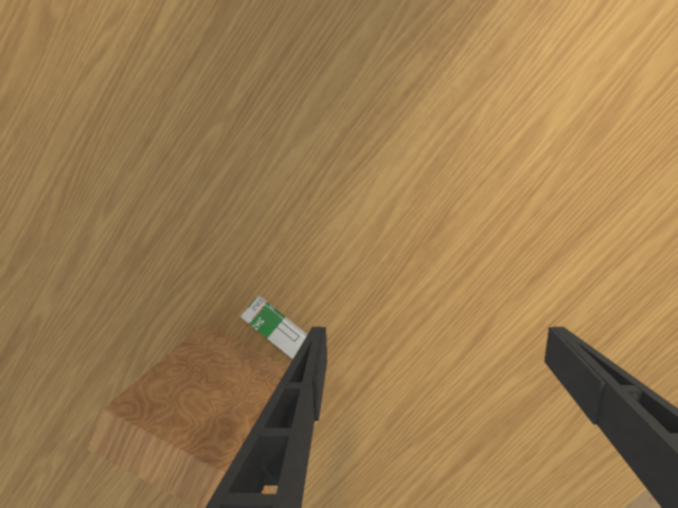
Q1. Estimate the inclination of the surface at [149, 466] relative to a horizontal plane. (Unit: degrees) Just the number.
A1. 0

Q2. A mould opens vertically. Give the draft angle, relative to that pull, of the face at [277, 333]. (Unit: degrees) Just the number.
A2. 90

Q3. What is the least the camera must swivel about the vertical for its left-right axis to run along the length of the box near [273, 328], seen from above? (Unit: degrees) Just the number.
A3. 39

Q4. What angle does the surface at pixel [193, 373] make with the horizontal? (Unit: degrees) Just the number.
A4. 90

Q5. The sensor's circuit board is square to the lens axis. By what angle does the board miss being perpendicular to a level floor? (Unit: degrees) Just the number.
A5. 76

